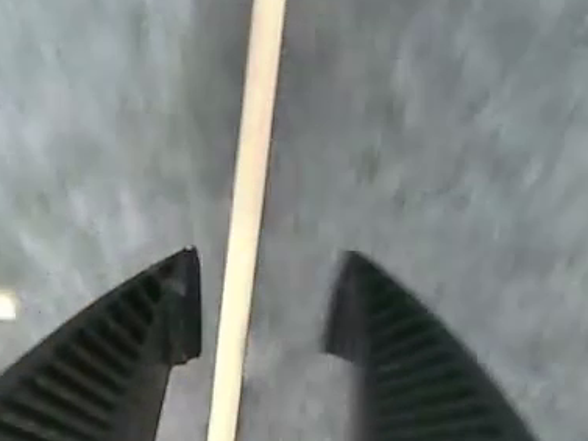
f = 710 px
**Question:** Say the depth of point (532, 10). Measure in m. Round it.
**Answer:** 0.14 metres from the camera.

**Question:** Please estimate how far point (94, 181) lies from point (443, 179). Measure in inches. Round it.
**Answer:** Just about 3 inches.

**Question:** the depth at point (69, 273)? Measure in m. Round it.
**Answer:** Roughly 0.16 metres from the viewpoint.

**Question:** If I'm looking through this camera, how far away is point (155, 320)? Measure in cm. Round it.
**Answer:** 11 centimetres.

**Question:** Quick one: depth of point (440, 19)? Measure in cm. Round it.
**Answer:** Estimated at 14 centimetres.

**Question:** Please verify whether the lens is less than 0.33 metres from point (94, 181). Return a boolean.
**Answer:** true

